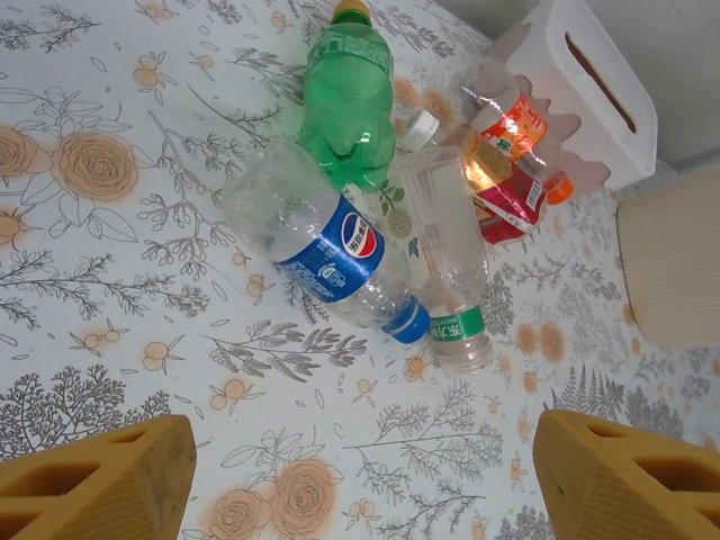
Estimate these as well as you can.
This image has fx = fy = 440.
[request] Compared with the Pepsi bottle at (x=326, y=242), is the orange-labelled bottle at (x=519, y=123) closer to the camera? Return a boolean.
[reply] False
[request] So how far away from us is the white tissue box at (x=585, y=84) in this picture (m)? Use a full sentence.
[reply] The distance between the lens and the white tissue box at (x=585, y=84) is 0.402 m.
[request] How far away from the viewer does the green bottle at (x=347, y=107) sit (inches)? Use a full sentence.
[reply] From the lens, the green bottle at (x=347, y=107) is about 10.4 in away.
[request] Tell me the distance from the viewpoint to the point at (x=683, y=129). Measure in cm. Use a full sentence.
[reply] From the viewpoint of this photo, the point at (x=683, y=129) is 72.2 cm away.
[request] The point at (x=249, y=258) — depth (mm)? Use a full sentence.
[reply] From the lens, the point at (x=249, y=258) is about 275 mm away.
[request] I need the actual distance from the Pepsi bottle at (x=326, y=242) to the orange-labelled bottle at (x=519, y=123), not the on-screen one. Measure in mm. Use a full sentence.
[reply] The real-world distance between the Pepsi bottle at (x=326, y=242) and the orange-labelled bottle at (x=519, y=123) is approximately 242 mm.
